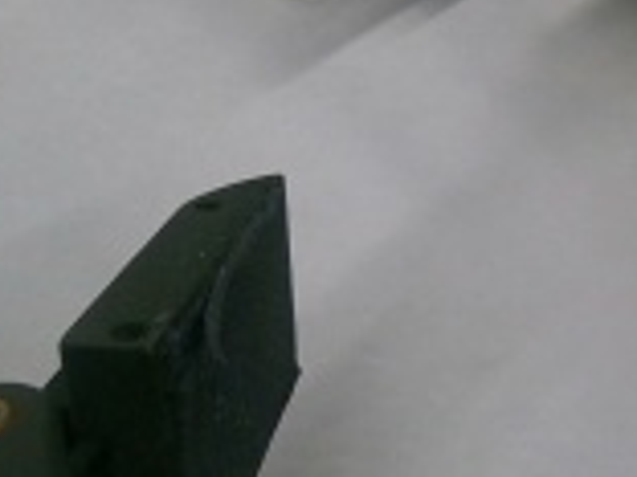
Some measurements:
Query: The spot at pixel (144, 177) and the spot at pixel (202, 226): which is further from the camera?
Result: The spot at pixel (144, 177) sits farther back.
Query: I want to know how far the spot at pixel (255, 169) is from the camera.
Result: About 16.1 centimetres from the camera.
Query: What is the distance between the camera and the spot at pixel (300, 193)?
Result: It's about 16.0 centimetres away.
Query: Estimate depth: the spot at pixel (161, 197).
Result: Close to 15.5 centimetres.
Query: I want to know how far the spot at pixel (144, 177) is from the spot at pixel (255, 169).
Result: Somewhere around 1.9 centimetres.
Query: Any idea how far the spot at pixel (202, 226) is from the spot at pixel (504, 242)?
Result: Just about 8.7 centimetres.
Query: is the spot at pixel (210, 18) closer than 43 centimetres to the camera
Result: yes
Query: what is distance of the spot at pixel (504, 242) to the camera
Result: 16.3 centimetres, roughly.
